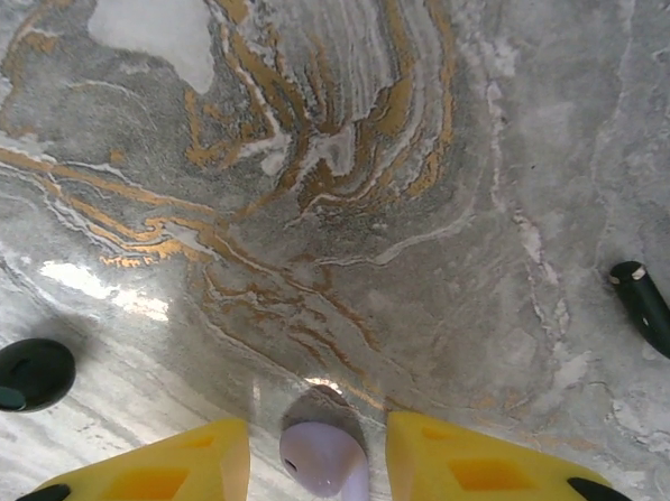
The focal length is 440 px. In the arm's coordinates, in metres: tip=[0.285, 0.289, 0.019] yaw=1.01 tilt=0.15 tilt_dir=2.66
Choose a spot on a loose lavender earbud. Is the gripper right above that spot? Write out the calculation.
Loose lavender earbud: at (322, 457)
Spot straight below the gripper: (317, 435)
Error right in the picture: about 0.001 m
Error up in the picture: about -0.002 m
Picture right, in the arm's axes = (cos(yaw), sin(yaw)) = (cos(1.01), sin(1.01)) = (0.532, 0.847)
Picture up, in the arm's axes = (-sin(yaw), cos(yaw)) = (-0.847, 0.532)
Move = error right * picture right + error up * picture up = 0.001 * (0.532, 0.847) + (-0.002) * (-0.847, 0.532) = (0.002, 0.000) m
Goal = tip + move = (0.285, 0.289) + (0.002, 0.000) = (0.287, 0.289) m
Distance to move = sqrt(0.002^2 + 0.000^2) = 0.002 m
Lined up (within 0.02 m)? 0.002 < 0.02, so yes
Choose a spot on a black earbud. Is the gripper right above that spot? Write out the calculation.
Black earbud: at (28, 376)
Spot straight below the gripper: (317, 435)
Error right in the picture: about -0.053 m
Error up in the picture: about 0.020 m
Picture right, in the arm's axes = (cos(yaw), sin(yaw)) = (cos(1.01), sin(1.01)) = (0.532, 0.847)
Picture up, in the arm's axes = (-sin(yaw), cos(yaw)) = (-0.847, 0.532)
Move = error right * picture right + error up * picture up = -0.053 * (0.532, 0.847) + 0.020 * (-0.847, 0.532) = (-0.045, -0.034) m
Goal = tip + move = (0.285, 0.289) + (-0.045, -0.034) = (0.240, 0.255) m
Distance to move = sqrt((-0.045)^2 + (-0.034)^2) = 0.056 m
Lined up (within 0.02 m)? 0.056 >= 0.02, so no
